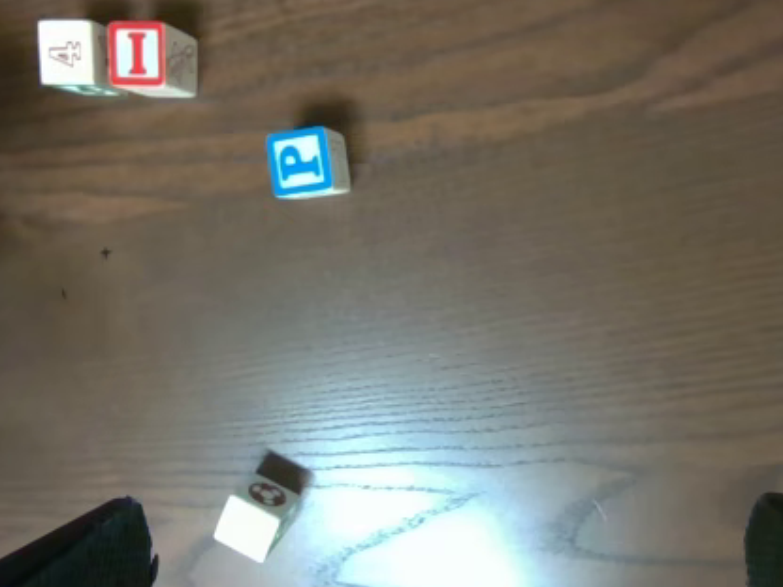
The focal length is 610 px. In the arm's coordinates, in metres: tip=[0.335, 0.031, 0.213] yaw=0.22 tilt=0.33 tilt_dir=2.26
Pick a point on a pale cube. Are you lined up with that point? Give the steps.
Pale cube: at (153, 49)
Spot straight below the gripper: (508, 328)
Offset right in the image ≈ -0.169 m
Offset up in the image ≈ 0.136 m
Image right, in the arm's axes = (cos(yaw), sin(yaw)) = (cos(0.22), sin(0.22)) = (0.976, 0.218)
Image up, in the arm's axes = (-sin(yaw), cos(yaw)) = (-0.218, 0.976)
Move = offset right * image right + offset up * image up = -0.169 * (0.976, 0.218) + 0.136 * (-0.218, 0.976) = (-0.195, 0.096) m
New position = tip + move = (0.335, 0.031) + (-0.195, 0.096) = (0.140, 0.127) m
Distance to move = sqrt((-0.195)^2 + 0.096^2) = 0.217 m
Lined up (within 0.02 m)? 0.217 >= 0.02, so no
